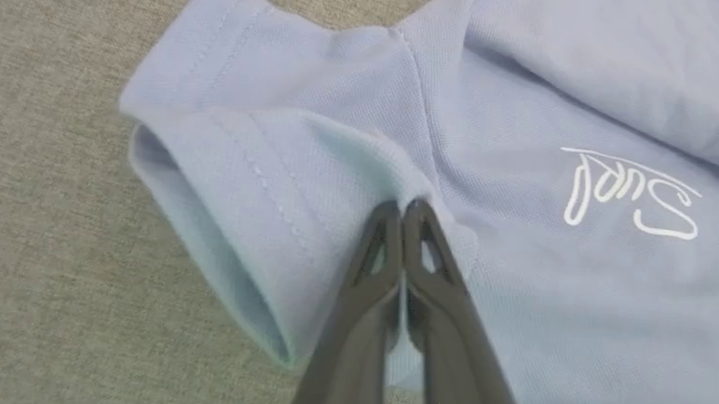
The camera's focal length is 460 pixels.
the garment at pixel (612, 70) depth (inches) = 7.0
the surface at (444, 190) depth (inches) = 6.0
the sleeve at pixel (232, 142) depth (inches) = 4.3
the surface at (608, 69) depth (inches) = 7.0
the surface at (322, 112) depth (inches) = 5.6
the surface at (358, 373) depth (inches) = 2.6
